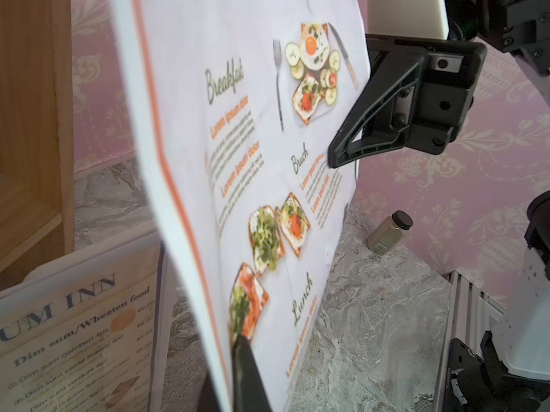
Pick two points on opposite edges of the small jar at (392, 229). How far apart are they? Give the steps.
Physical size ≈ 11.4 cm
Opposite edges: (372, 251), (407, 214)
Size in pixels = √((407 − 372)² + (251 − 214)²) = 51 px
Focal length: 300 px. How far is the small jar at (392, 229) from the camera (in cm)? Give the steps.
Depth = focal length × physical size ÷ size in pixels = 300 × 11.4 ÷ 51 = 67.1 cm
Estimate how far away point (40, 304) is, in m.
0.155
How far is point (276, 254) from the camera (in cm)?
12.6
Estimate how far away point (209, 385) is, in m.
0.072
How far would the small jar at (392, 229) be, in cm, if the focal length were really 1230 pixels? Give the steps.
Depth = focal length × physical size ÷ size in pixels = 1230 × 11.4 ÷ 51 = 274.9 cm
